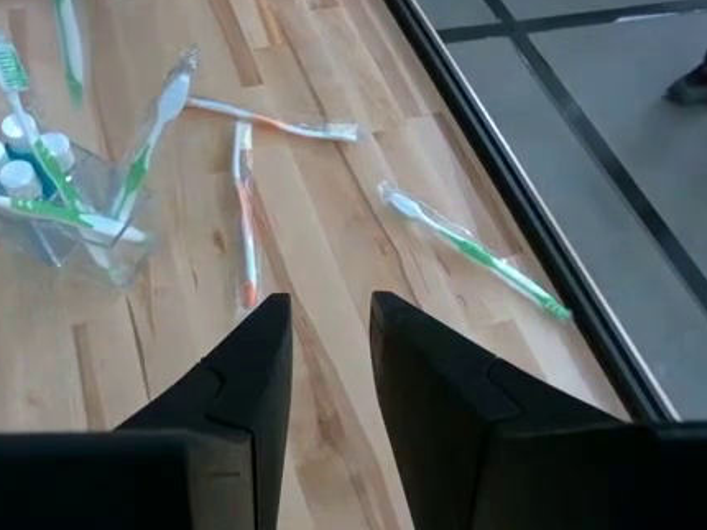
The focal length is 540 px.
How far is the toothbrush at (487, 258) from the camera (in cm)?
46.7
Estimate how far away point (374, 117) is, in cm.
55.1
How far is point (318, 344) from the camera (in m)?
0.427
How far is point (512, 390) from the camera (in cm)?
6.8
